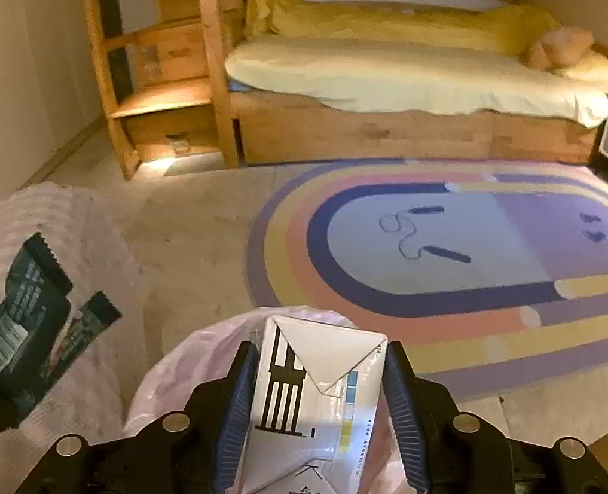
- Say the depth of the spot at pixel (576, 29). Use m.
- Its depth is about 1.211 meters.
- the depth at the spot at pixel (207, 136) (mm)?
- 1392 millimeters or so.
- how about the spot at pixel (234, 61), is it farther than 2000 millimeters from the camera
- no
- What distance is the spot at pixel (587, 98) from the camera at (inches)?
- Around 42.0 inches.
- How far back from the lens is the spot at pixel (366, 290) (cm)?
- About 80.5 centimeters from the camera.
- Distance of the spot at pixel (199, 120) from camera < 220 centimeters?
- yes
